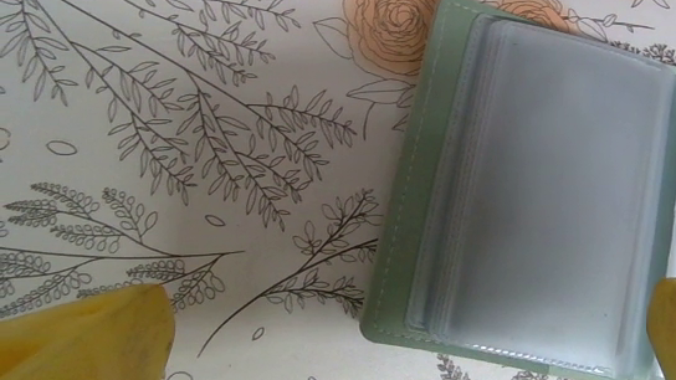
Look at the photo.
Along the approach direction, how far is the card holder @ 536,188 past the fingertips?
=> 0.052 m
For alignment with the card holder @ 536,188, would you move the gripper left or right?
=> right
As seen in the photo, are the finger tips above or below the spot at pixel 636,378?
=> above
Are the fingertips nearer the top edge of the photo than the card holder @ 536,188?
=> no
